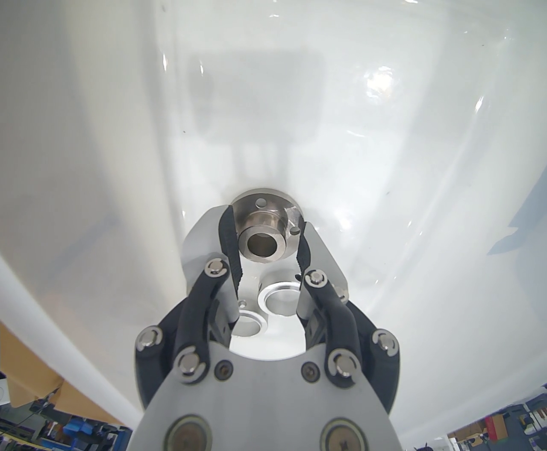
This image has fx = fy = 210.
### closest to cam between the surface at (392, 306) and the surface at (199, 116)?
That's the surface at (199, 116).

### The surface at (361, 54) closer than 55 millimetres to the lens? (Y/N)
N

### Relative to the camera, is the surface at (65, 395) farther off than the surface at (318, 74)? (Y/N)
Y

